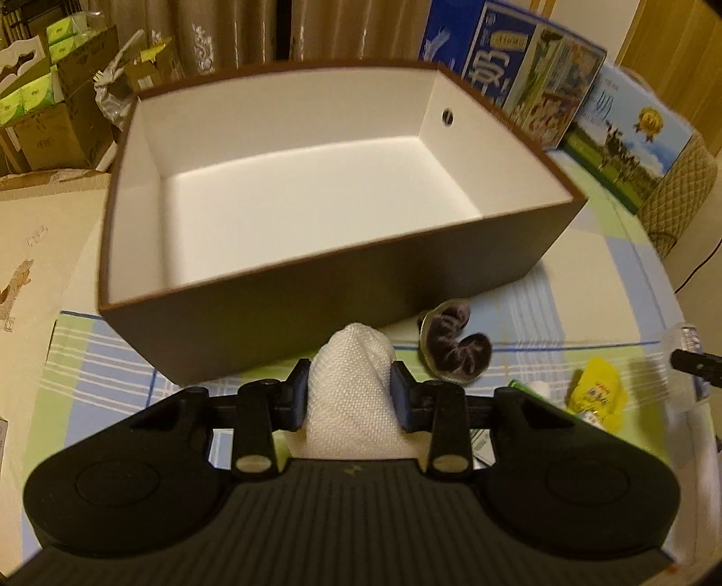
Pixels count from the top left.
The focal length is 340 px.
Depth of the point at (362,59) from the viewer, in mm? ~304mm
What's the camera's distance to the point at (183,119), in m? ~0.280m
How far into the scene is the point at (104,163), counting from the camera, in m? ~0.800m
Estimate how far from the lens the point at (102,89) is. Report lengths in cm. ~62.3cm
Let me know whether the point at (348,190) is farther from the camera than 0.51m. No
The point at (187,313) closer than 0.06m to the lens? No
